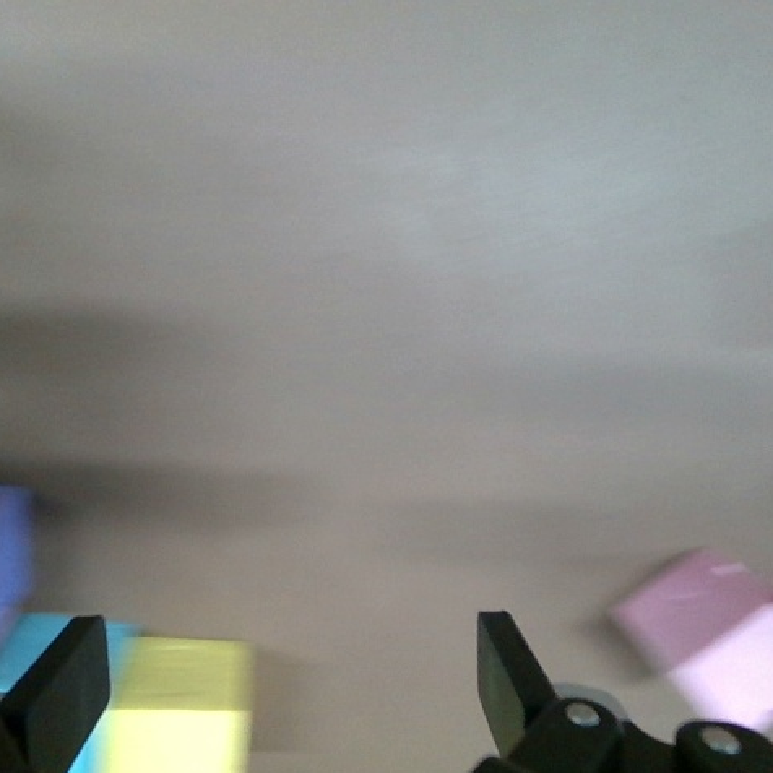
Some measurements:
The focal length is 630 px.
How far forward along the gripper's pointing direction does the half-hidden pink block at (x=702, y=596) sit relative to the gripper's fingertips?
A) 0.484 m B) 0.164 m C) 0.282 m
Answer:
B
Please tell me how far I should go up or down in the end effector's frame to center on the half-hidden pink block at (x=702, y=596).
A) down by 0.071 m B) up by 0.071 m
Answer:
A
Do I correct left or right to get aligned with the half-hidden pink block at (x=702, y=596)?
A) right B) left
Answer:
A
